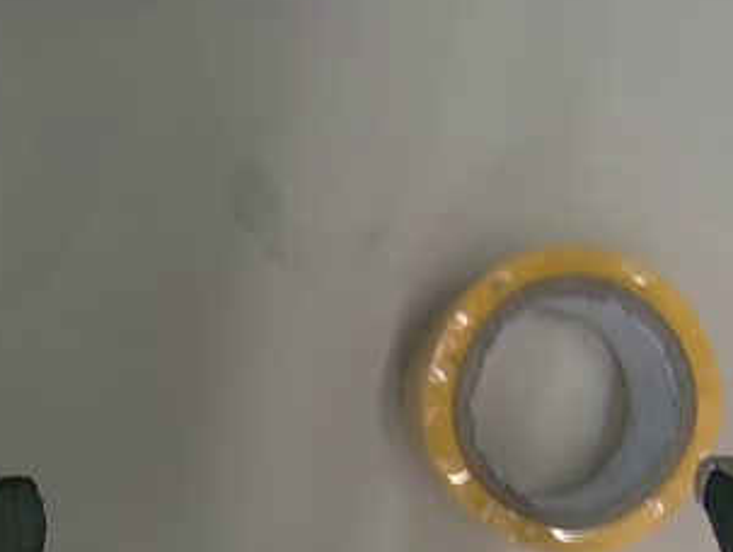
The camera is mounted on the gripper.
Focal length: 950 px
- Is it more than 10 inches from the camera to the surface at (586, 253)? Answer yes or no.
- no
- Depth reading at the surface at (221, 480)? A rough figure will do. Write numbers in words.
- six inches
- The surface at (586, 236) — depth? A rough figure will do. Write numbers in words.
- six inches
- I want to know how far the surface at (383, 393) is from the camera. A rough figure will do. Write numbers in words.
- six inches
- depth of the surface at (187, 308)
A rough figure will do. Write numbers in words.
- six inches
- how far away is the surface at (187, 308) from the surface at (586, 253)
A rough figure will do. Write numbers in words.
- two inches
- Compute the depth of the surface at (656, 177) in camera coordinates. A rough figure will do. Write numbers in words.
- six inches
